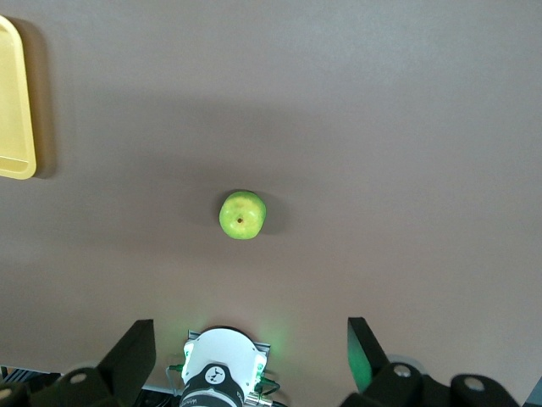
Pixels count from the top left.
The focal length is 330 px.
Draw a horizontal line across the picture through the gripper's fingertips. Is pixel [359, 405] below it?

Yes.

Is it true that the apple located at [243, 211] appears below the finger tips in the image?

No.

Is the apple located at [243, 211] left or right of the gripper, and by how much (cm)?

That's 3.4cm left.

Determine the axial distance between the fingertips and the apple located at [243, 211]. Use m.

Looks like 0.377m.

